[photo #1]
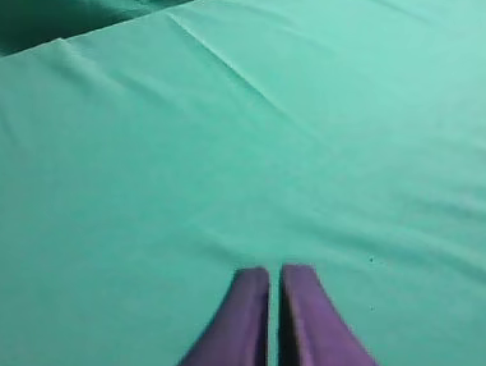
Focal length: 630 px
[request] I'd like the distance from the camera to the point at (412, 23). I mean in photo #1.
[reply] 690 millimeters.
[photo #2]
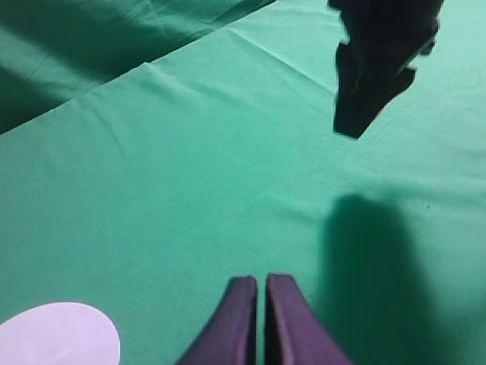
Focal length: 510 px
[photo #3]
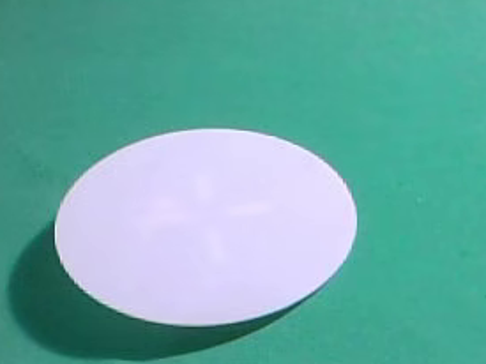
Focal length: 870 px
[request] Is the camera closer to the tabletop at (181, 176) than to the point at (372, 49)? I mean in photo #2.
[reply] No.
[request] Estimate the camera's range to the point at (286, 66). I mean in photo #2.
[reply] 620 millimeters.
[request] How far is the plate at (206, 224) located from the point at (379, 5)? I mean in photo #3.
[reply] 204 millimeters.
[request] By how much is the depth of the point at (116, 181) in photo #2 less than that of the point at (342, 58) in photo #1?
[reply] 108 millimeters.
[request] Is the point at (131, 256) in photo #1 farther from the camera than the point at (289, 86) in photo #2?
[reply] No.
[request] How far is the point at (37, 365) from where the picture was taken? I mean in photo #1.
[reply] 395 millimeters.
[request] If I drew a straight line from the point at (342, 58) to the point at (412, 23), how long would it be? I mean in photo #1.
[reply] 110 millimeters.
